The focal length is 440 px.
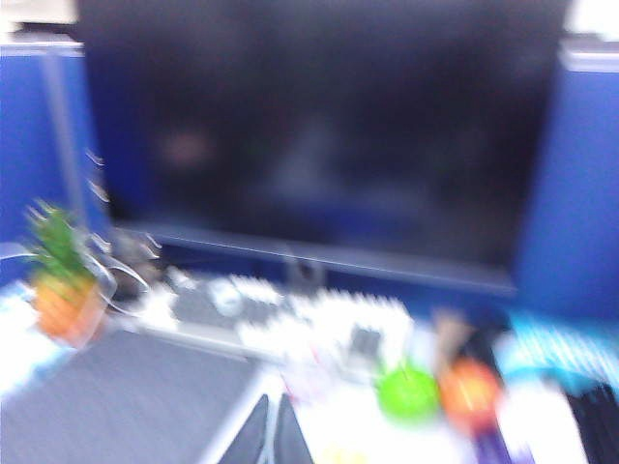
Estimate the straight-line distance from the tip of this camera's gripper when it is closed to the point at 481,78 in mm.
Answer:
463

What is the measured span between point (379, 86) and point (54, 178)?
0.707 meters

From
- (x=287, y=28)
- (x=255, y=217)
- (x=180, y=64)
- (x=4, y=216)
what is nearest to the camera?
(x=287, y=28)

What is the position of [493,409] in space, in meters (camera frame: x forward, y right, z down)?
(0.516, 0.208, 0.209)

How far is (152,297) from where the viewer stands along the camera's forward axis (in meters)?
0.767

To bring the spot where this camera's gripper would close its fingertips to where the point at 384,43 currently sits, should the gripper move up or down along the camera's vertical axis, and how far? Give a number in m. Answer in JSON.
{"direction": "up", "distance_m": 0.242}

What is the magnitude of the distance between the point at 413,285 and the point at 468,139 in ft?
1.029

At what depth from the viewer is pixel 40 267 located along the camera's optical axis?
683mm

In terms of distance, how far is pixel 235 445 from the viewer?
0.262ft

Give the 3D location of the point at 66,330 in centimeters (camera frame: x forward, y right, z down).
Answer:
(69.6, -39.1, 15.7)

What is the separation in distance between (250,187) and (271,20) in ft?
0.697

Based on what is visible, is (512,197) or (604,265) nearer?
(512,197)

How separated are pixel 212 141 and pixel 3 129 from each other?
444mm

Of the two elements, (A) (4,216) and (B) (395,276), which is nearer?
(B) (395,276)

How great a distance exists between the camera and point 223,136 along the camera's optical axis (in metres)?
0.594

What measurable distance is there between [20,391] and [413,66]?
0.641 metres

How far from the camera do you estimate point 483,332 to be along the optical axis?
0.638 meters

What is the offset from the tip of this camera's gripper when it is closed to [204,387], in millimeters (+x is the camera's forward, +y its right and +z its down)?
(495, -139, 172)

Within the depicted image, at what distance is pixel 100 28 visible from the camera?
58.6cm

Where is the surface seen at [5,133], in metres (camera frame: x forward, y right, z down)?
(0.775, -0.545, -0.170)

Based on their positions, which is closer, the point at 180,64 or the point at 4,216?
the point at 180,64

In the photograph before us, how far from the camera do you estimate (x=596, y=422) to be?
478 millimetres

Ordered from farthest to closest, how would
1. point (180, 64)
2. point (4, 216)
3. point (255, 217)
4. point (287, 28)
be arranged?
point (4, 216), point (255, 217), point (180, 64), point (287, 28)

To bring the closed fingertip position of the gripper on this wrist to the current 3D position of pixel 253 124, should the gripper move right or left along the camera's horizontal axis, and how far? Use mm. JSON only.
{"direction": "left", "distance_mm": 71}

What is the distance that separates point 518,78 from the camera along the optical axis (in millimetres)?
459

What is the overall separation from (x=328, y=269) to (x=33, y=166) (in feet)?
1.945

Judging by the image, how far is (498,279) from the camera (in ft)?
1.818
